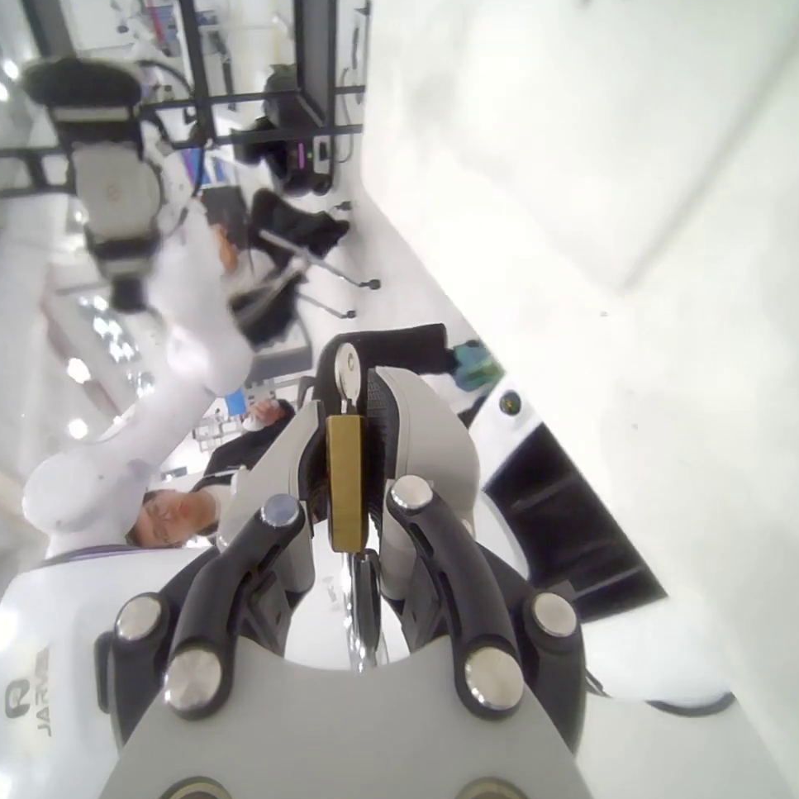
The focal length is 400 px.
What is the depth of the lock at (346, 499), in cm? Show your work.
Actual span ≈ 3.4 cm
Opposite edges: (344, 414), (348, 553)
Span in the image = √((348 - 344)² + (553 - 414)²) = 139 px
Distance from the camera = focal length × actual span / span in the image = 400 × 3.4 / 139 = 9.8 cm
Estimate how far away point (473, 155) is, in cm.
30.5
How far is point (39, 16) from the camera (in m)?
0.933
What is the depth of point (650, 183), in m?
0.187
